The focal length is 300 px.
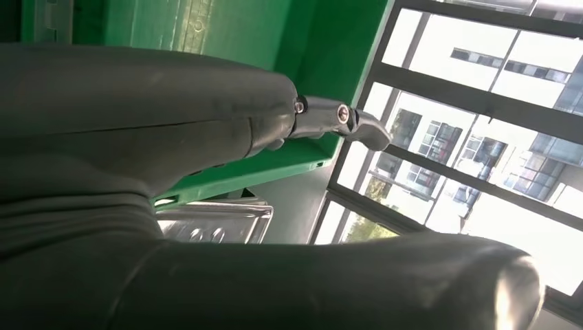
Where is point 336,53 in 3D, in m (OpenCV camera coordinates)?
(0.067, -0.180, 0.467)

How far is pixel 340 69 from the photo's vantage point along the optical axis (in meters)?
0.47

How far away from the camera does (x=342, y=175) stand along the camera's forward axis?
7.738 feet

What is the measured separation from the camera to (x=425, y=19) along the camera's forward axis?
2.10m

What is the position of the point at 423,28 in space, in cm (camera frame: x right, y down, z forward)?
(92.8, -100.0, 210.9)

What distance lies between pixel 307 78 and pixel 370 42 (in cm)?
10.9

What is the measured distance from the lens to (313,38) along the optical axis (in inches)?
18.88

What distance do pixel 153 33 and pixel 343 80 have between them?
28.5 centimetres

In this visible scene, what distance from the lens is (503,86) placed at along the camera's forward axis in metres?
1.95

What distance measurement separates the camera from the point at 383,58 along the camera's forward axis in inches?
86.45

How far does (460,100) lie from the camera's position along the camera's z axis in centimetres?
200.3

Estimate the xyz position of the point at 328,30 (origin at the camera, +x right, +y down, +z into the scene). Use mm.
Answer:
(55, -218, 468)

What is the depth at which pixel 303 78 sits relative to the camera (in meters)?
0.49

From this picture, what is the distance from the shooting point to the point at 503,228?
1938 millimetres
